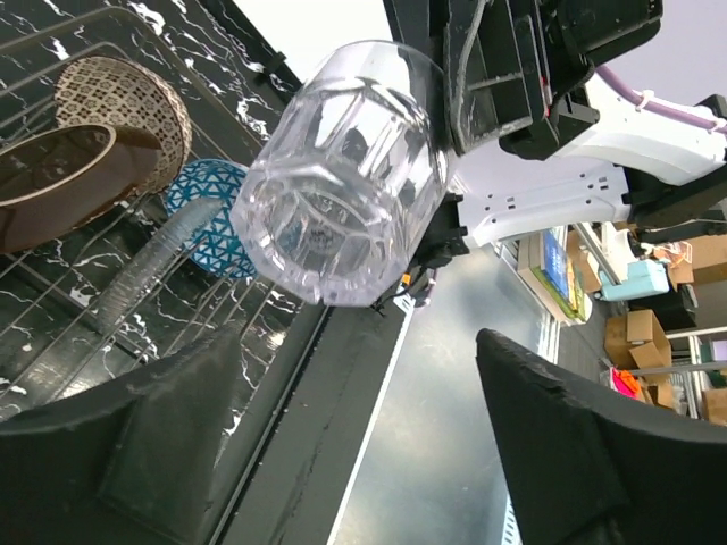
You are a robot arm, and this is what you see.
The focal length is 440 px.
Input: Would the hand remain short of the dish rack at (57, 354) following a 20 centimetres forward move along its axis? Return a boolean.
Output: false
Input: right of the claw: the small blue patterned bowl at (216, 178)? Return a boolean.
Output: false
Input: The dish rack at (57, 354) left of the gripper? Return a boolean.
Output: true
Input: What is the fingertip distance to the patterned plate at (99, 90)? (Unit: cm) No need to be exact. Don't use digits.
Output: thirty-six centimetres
